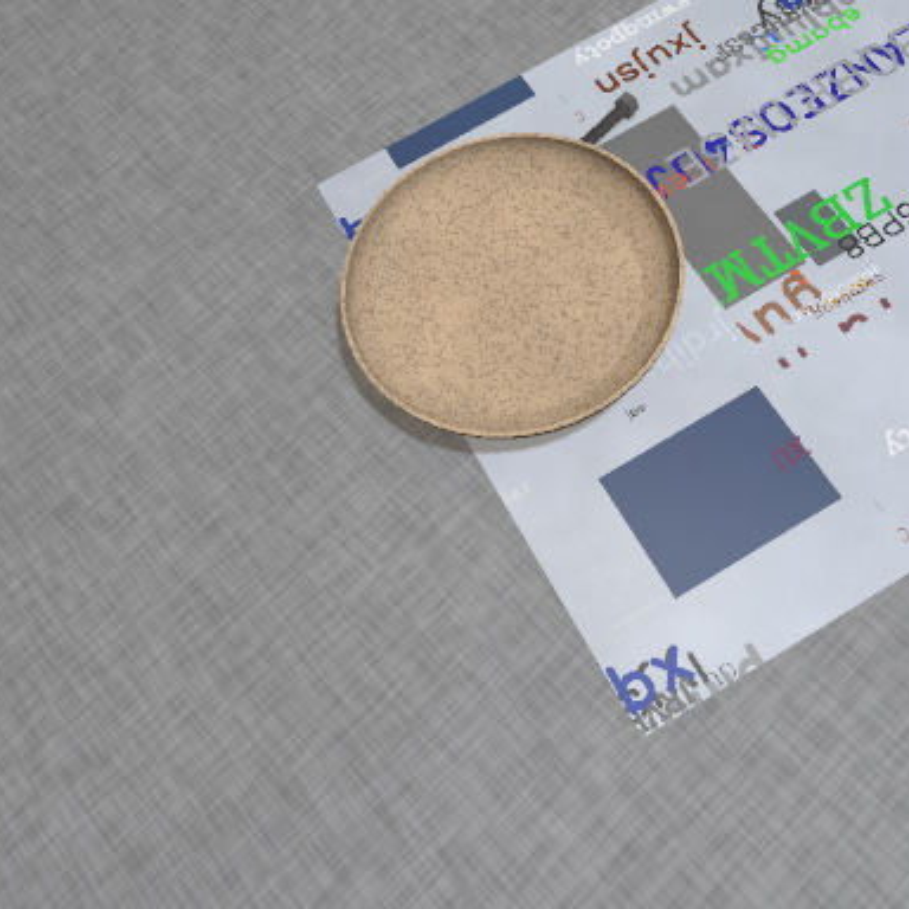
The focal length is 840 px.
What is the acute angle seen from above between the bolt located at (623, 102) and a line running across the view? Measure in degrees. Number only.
43
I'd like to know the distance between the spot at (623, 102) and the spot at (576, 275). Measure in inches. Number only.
3
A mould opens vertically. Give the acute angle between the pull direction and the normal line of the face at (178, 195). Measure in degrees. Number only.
0
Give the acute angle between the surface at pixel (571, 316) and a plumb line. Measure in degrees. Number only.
90
